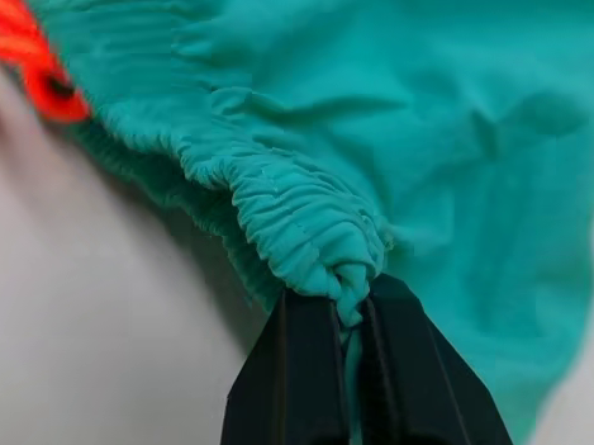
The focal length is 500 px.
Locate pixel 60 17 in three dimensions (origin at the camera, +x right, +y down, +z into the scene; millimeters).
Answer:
(-46, -40, 97)

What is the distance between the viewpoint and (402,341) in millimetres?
70

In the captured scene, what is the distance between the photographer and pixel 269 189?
0.083 meters

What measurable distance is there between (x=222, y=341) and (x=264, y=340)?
0.148ft

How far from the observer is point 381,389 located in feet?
0.219

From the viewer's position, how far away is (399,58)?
0.139 metres

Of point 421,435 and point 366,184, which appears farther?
point 366,184

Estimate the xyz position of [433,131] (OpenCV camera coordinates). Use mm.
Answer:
(36, -24, 133)

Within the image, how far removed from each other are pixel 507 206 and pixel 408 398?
9.3cm

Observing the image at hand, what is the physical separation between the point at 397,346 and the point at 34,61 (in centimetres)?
8.7

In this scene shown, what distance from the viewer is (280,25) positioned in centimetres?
12.0

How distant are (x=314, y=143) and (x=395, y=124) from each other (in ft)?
0.077

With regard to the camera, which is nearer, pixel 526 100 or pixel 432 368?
pixel 432 368

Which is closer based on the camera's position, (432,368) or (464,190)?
(432,368)

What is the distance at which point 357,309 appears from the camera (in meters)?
0.078

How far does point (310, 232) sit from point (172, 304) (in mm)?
50

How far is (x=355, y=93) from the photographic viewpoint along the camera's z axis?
12.8 cm

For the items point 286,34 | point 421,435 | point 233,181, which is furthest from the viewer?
point 286,34

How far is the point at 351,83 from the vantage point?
0.129 metres

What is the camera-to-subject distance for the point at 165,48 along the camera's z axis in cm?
10.6

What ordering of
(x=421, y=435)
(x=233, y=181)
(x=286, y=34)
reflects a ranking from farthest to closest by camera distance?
(x=286, y=34) → (x=233, y=181) → (x=421, y=435)

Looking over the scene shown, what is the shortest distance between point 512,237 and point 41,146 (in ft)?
0.410

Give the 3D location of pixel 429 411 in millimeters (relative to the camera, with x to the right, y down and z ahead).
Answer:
(17, 24, 62)
